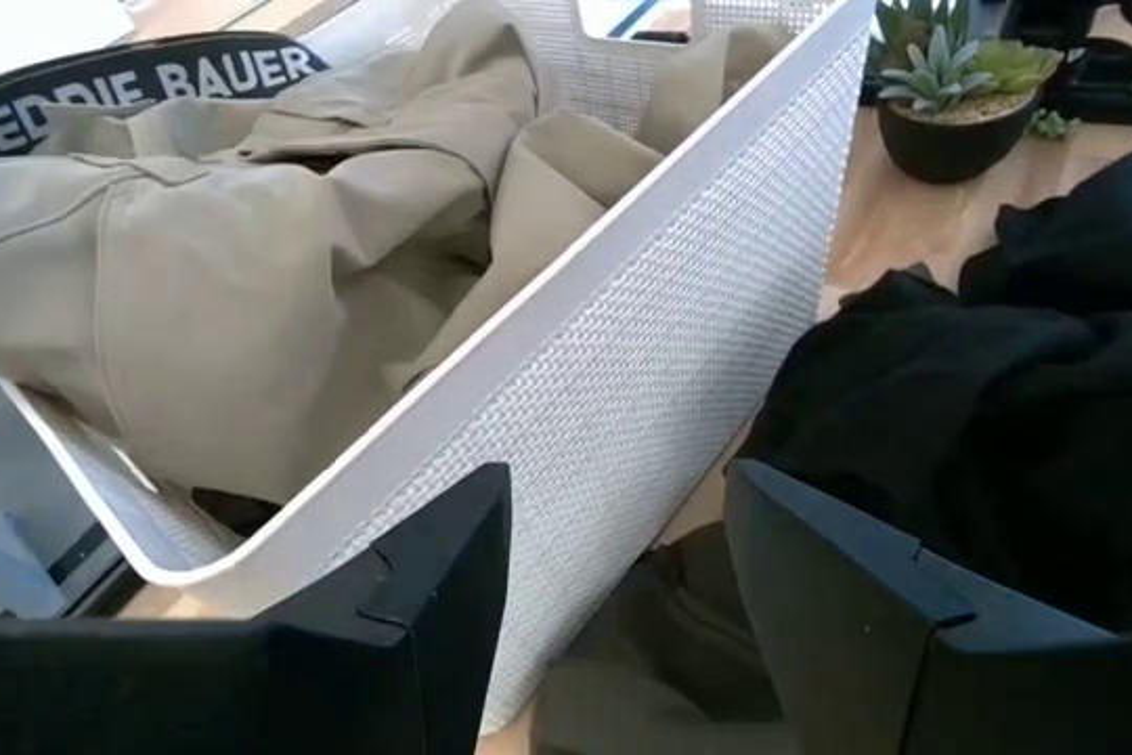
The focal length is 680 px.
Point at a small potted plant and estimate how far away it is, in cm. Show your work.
Position in the image: (959, 101)
Opposite edges: (881, 92), (1027, 122)
Size in the image = sqrt((1027 - 881)^2 + (122 - 92)^2) = 149 px
True size: about 10.0 cm
Depth = focal length * true size / size in the image = 680 * 10.0 / 149 = 45.6 cm
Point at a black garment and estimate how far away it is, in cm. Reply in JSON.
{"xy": [990, 410], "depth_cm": 20.8}
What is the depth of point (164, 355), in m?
0.219
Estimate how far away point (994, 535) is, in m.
0.241
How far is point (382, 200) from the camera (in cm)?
24.8
